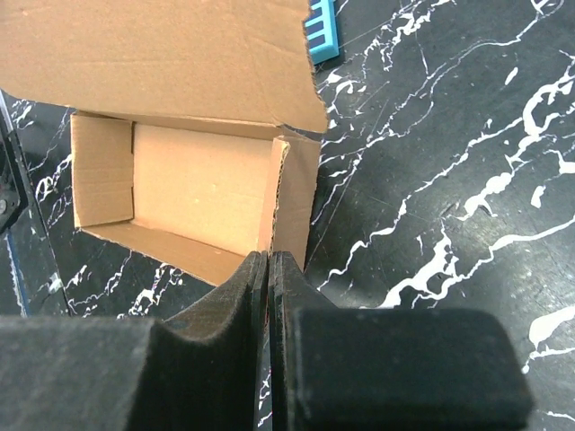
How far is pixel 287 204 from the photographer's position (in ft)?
0.55

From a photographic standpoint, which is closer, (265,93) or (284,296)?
(284,296)

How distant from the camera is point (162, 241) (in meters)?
0.26

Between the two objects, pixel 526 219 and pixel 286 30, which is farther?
pixel 526 219

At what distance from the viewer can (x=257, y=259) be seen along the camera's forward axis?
0.438ft

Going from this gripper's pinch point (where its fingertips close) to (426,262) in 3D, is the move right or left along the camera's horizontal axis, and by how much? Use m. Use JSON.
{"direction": "right", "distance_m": 0.088}

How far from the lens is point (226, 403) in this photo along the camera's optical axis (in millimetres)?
68

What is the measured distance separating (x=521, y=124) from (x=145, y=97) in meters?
0.21

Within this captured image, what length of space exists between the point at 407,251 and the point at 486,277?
0.04m

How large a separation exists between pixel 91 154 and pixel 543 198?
30.4cm

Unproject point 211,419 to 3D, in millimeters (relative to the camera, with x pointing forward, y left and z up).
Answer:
(63, 14, -36)

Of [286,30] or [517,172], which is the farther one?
[517,172]

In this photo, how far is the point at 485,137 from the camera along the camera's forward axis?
19.7 centimetres

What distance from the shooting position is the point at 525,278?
179 mm

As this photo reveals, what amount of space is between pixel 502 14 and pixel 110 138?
0.28 metres

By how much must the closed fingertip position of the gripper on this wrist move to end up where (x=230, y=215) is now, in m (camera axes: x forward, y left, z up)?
(0.094, 0.031, 0.019)

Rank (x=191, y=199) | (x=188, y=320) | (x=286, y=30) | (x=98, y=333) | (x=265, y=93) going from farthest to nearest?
(x=191, y=199)
(x=265, y=93)
(x=286, y=30)
(x=188, y=320)
(x=98, y=333)

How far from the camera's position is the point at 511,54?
0.20 metres

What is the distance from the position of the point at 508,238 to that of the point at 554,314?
1.64 inches

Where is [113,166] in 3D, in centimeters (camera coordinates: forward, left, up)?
(28.8, 14.3, 4.3)

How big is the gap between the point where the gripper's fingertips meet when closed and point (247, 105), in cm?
6.9

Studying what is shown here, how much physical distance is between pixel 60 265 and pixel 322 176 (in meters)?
0.32

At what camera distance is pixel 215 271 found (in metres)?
0.22

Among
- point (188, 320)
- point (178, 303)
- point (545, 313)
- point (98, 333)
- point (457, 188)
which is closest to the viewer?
point (98, 333)

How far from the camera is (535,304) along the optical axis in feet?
0.58

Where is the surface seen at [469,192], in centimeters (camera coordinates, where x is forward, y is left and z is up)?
(19.7, -10.2, 1.5)

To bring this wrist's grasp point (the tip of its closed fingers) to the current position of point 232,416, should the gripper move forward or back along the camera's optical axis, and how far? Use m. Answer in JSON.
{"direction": "back", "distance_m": 0.074}
